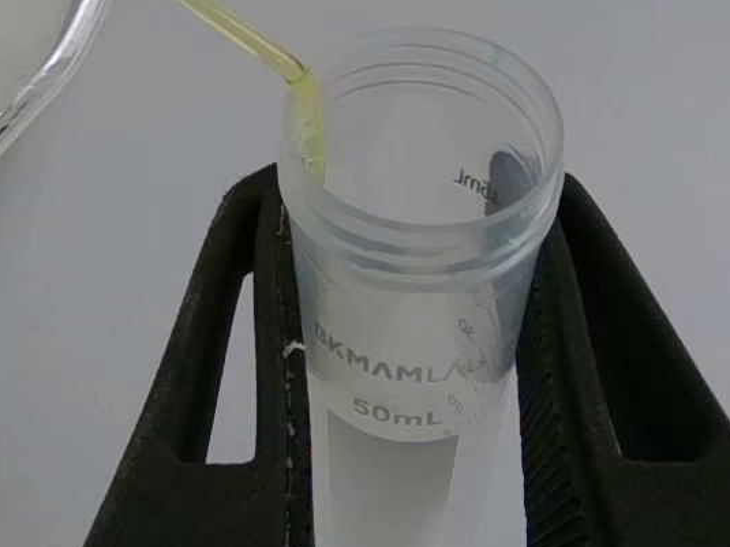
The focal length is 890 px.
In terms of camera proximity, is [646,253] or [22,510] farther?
[646,253]

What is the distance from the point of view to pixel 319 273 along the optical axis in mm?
147

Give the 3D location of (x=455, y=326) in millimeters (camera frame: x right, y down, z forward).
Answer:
(15, 9, 147)

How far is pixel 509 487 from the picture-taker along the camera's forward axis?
34.5 cm

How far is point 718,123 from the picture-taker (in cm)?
37.0

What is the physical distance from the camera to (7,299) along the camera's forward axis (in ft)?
1.123

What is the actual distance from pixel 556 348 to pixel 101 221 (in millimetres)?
255

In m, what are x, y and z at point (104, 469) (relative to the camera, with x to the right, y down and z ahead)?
(-0.099, 0.074, 0.336)

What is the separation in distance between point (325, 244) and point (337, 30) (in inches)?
9.63

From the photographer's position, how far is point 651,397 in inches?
5.03

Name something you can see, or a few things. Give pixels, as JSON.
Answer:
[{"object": "clear plastic test tube", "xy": [423, 270]}]

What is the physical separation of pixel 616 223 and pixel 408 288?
242 mm

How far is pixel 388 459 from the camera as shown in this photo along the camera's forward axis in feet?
0.571

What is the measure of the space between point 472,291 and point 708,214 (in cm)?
25.6

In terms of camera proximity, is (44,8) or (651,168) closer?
(44,8)

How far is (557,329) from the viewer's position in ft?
0.446

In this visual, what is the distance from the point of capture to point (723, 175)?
36.7 cm

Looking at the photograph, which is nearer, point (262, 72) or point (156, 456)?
point (156, 456)
